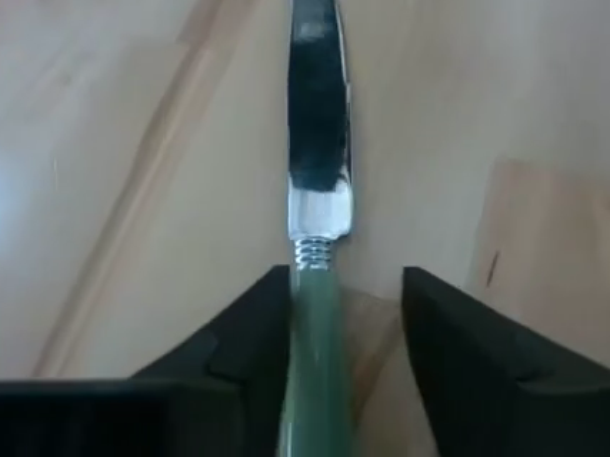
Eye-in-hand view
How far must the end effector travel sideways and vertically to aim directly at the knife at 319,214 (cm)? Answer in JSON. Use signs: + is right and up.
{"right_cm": -0.7, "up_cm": 1.2}
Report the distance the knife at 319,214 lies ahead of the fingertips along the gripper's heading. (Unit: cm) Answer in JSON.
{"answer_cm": 1.5}
